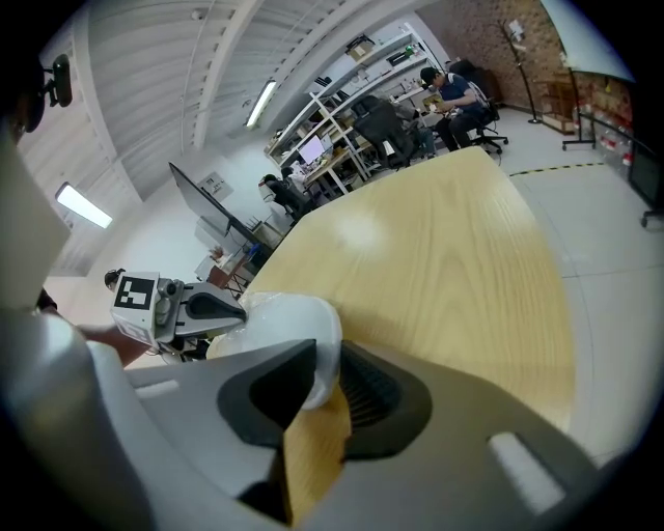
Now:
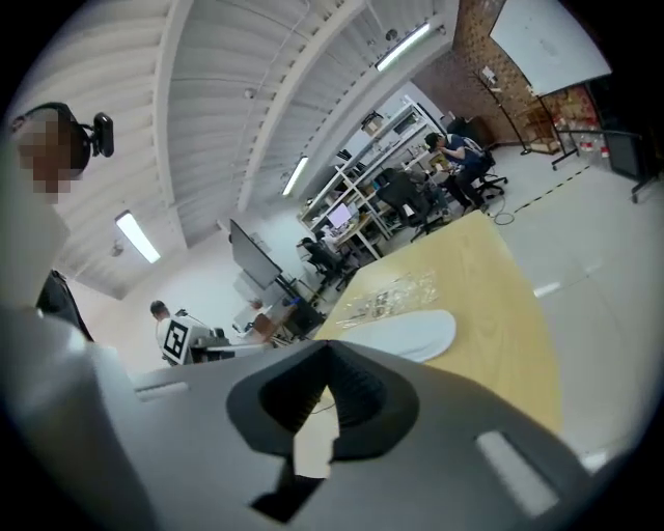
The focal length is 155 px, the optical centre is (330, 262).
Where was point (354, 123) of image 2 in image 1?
[338, 48]
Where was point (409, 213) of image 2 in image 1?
[389, 151]
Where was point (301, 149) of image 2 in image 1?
[270, 74]
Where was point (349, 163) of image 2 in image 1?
[326, 89]
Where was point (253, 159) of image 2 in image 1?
[208, 87]
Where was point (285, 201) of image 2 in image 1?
[250, 134]
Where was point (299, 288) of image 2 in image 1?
[265, 232]
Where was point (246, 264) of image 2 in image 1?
[203, 212]
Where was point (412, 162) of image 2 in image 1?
[402, 96]
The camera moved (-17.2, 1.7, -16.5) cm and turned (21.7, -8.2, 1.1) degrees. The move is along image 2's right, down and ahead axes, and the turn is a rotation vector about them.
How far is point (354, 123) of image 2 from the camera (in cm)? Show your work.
In image 1: (338, 48)
Lens distortion: too large to triangulate
Depth ~ 273.9 cm
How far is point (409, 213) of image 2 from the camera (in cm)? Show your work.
In image 1: (389, 151)
Lens distortion: too large to triangulate
Depth ~ 188.7 cm
